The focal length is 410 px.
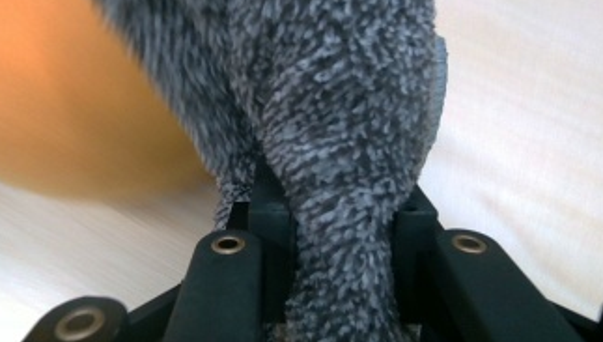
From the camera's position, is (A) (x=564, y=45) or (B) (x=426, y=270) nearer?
(B) (x=426, y=270)

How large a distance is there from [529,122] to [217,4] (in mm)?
188

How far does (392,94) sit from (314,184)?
2.2cm

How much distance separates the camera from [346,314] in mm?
74

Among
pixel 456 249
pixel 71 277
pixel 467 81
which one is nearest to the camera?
pixel 456 249

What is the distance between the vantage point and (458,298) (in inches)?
2.46

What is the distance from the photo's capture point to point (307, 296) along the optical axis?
7.7 centimetres

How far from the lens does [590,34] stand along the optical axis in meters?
0.234

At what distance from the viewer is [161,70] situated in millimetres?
82

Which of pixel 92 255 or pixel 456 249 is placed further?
pixel 92 255

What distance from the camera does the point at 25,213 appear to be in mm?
171

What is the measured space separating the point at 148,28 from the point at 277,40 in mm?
27

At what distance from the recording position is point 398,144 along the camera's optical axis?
0.249 ft

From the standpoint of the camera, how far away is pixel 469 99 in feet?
0.691

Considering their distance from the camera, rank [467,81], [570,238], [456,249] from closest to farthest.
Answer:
1. [456,249]
2. [570,238]
3. [467,81]

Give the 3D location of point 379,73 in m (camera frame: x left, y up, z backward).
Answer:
(-0.014, 0.017, -0.071)

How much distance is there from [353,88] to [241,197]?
38mm

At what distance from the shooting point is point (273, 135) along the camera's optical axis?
0.254 feet

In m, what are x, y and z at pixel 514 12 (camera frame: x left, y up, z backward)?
(-0.124, 0.093, -0.236)

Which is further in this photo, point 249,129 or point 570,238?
point 570,238

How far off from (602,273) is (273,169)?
175 mm

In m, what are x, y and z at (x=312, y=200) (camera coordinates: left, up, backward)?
(-0.002, -0.005, -0.076)
